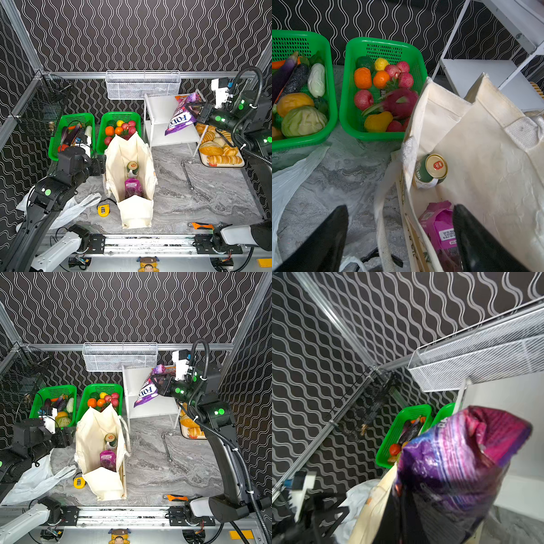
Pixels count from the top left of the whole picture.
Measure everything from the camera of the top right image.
distance from camera to the pink-purple snack packet at (x=439, y=226): 274 mm
distance from camera to the pink dragon fruit at (x=400, y=103): 444 mm
distance from camera to the cloth tote at (x=494, y=164): 248 mm
distance from camera to the green can at (x=433, y=168): 336 mm
the cloth tote at (x=494, y=164) side relative to gripper (left/right): right
fingertip-to-pink-purple snack packet at (x=439, y=226) lateral offset: 71 mm to the right
the green can at (x=433, y=168) lateral offset from jaws: 73 mm to the right
